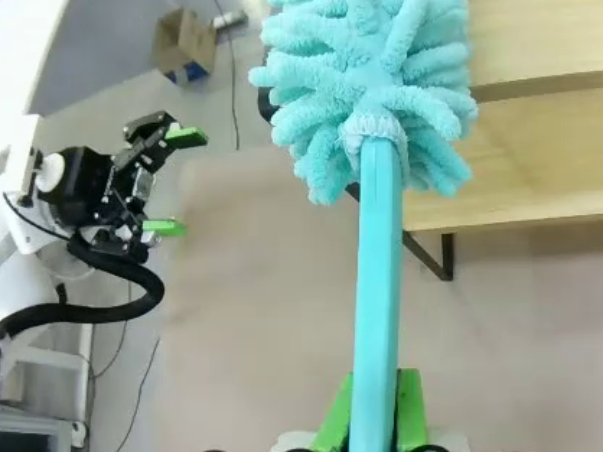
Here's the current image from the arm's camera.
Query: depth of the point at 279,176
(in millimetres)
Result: Roughly 717 mm from the viewpoint.
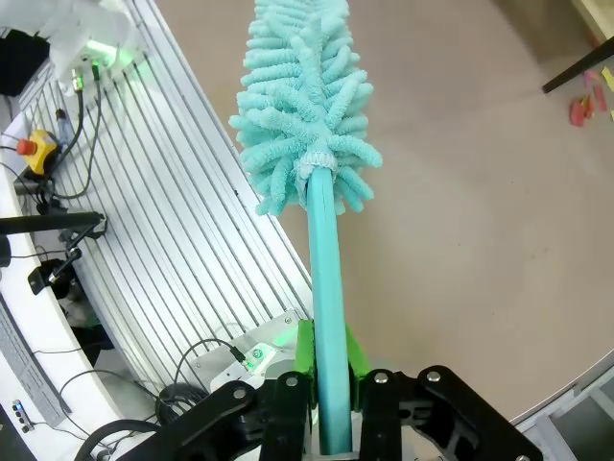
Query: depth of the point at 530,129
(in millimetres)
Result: Roughly 339 mm from the viewpoint.
